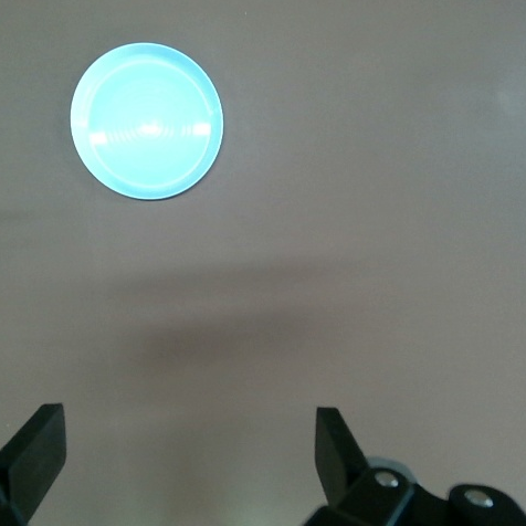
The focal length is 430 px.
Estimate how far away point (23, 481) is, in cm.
11.9
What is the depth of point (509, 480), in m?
0.674
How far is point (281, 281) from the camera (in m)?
0.586
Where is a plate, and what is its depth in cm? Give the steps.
Location: (145, 108)
Edges: (146, 43), (146, 199)
Size in the image = 199 - 43 = 156 px
True size ~ 18.6 cm
Distance from the camera = focal length * true size / size in the image = 430 * 18.6 / 156 = 51.3 cm
